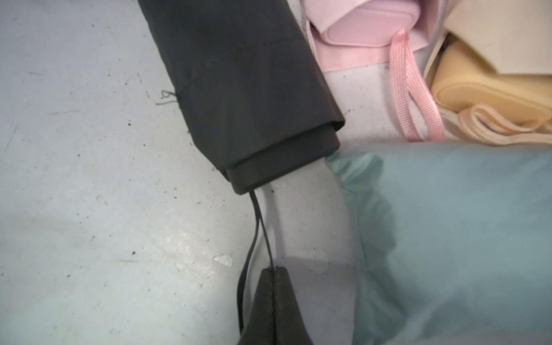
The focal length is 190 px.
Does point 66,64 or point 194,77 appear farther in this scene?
point 66,64

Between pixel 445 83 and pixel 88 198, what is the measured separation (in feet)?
0.644

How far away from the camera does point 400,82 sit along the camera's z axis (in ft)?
0.364

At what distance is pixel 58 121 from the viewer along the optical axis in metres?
0.110

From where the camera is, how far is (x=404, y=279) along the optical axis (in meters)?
0.068

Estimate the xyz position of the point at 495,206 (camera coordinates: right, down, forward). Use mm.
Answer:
(79, 12, 68)

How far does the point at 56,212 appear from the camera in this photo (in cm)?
10.3

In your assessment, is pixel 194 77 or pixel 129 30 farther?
pixel 129 30

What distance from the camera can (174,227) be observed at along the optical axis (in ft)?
0.334

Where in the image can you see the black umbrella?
[284,162]

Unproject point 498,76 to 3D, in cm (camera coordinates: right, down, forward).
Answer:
(10.0, -3.9, 8.6)

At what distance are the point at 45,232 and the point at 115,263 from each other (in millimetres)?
41

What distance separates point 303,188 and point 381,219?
3.9cm

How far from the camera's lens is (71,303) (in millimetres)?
97

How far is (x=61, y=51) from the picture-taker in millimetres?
116

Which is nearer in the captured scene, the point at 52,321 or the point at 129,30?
the point at 52,321

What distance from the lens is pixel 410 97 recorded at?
111 millimetres

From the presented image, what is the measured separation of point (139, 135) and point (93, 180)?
0.033 m
